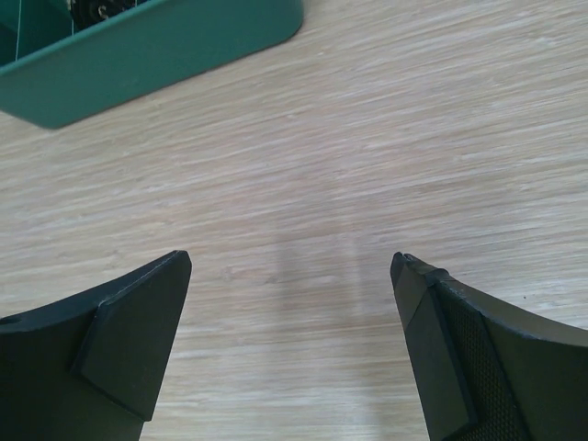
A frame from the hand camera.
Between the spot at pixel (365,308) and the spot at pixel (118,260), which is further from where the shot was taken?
Farther: the spot at pixel (118,260)
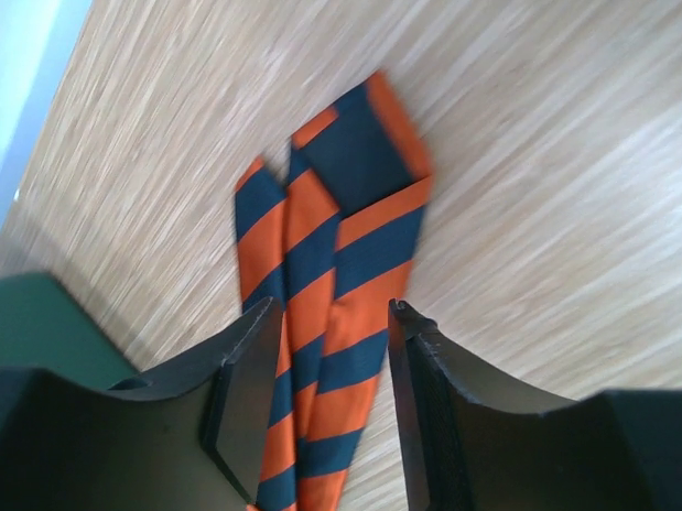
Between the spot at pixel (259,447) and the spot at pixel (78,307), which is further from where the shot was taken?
Farther: the spot at pixel (78,307)
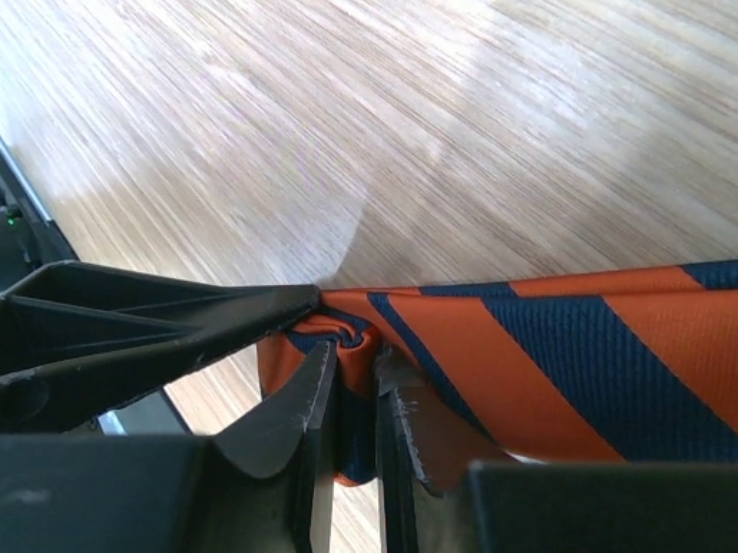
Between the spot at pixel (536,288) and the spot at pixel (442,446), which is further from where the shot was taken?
Farther: the spot at pixel (536,288)
